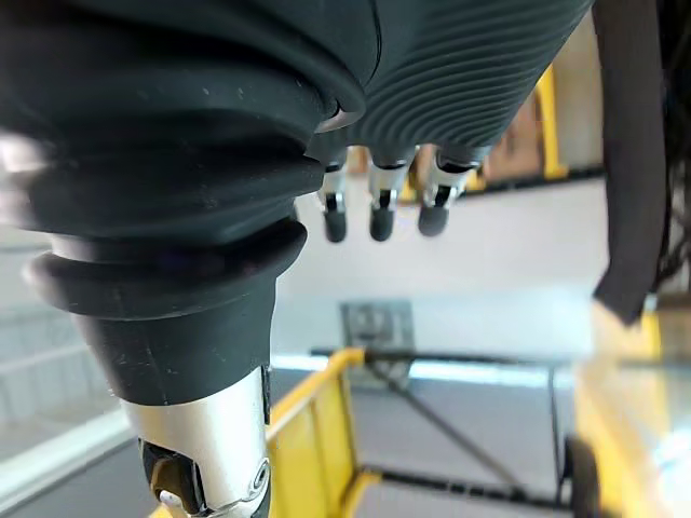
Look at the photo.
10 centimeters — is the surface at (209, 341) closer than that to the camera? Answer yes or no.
yes
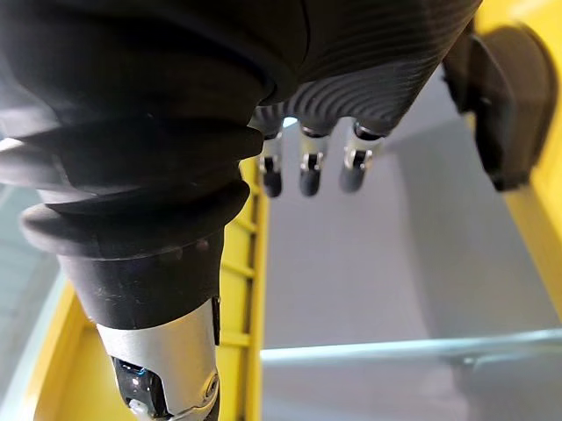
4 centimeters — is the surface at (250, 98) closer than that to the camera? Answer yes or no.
no
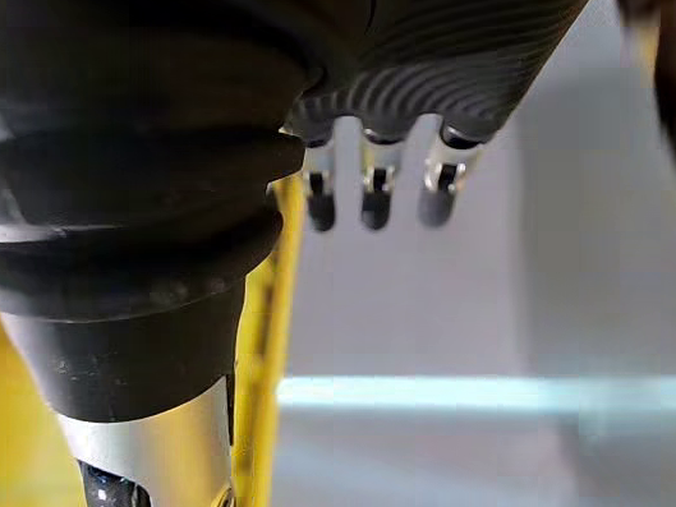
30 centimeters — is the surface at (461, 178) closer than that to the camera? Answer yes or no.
yes
